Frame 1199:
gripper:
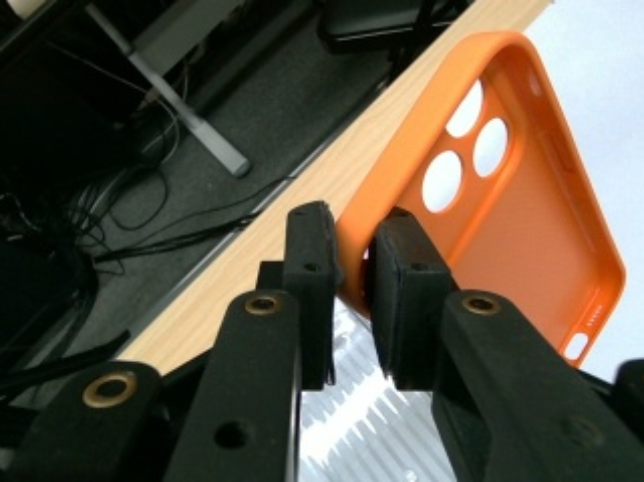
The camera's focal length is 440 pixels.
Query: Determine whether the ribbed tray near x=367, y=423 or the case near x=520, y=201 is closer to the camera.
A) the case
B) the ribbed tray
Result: A
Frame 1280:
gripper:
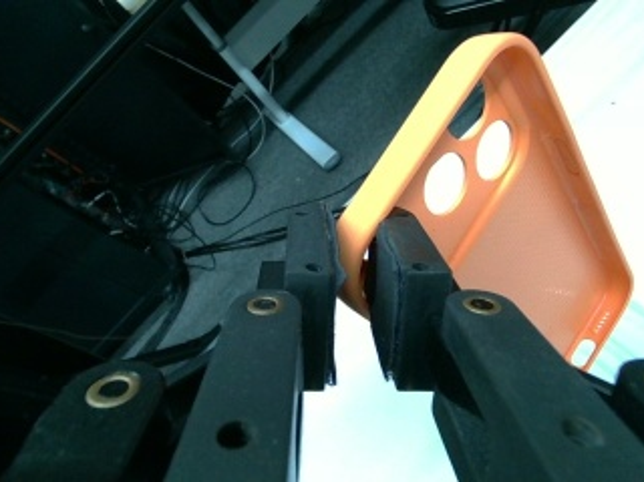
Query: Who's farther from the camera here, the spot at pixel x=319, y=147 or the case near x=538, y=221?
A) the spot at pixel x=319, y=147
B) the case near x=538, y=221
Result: A
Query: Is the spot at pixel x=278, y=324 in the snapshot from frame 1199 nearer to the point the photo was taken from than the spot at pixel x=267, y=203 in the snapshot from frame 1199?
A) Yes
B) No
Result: A
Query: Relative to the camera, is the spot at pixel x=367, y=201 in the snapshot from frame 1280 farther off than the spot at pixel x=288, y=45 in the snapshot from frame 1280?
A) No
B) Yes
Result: A
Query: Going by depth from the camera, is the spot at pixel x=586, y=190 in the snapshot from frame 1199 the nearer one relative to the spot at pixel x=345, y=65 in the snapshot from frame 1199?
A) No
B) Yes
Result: B
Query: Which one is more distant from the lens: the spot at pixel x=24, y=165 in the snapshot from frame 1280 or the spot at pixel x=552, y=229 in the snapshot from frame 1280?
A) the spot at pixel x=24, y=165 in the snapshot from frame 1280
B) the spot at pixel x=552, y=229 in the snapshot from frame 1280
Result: A
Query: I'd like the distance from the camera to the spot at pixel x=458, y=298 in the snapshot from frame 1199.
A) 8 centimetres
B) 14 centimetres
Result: A
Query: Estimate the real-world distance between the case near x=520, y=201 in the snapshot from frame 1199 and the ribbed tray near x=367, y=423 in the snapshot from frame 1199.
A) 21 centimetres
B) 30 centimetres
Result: A
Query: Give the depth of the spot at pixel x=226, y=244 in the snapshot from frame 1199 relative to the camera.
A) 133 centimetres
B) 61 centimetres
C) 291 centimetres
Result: A
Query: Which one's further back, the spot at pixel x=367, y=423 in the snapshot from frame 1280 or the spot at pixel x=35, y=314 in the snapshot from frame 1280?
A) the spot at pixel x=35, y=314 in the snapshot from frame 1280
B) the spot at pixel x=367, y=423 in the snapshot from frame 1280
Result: A
